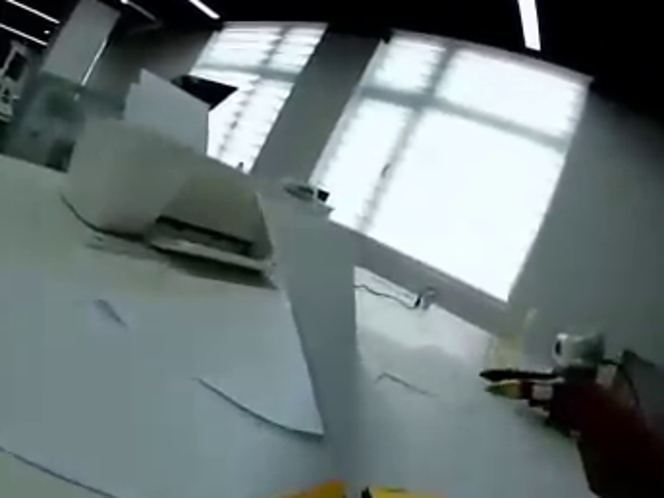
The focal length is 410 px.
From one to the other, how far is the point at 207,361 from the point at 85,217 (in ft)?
1.196

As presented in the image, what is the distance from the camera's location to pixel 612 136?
2.287 meters

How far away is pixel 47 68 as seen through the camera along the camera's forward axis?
3.916m

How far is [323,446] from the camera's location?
9.09 inches

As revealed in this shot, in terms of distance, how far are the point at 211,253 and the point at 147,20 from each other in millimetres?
6196

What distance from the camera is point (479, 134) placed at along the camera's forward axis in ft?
8.942

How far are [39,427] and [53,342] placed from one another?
0.266 feet

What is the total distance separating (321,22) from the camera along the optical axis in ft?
11.394

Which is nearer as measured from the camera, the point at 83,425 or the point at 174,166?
the point at 83,425

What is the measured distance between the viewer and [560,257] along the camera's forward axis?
233.7 cm

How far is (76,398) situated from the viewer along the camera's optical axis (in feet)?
0.534

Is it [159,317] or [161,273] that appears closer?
[159,317]

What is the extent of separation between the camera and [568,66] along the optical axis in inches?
97.06

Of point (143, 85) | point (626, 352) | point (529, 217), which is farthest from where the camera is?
point (529, 217)

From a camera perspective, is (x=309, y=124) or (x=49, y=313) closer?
(x=49, y=313)

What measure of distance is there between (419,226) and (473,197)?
43.2 cm

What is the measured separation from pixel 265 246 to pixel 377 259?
217.4cm

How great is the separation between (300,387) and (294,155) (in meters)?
3.147

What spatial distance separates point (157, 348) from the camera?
0.261 m

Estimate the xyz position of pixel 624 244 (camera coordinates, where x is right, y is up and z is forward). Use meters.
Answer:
(1.887, 0.091, 2.148)

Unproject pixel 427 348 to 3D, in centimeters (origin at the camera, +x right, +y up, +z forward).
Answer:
(17.7, -18.2, 72.2)

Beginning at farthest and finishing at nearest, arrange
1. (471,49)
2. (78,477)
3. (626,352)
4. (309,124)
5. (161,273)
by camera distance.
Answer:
(309,124), (471,49), (626,352), (161,273), (78,477)

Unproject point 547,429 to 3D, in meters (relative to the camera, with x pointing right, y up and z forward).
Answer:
(0.322, -0.262, 0.502)
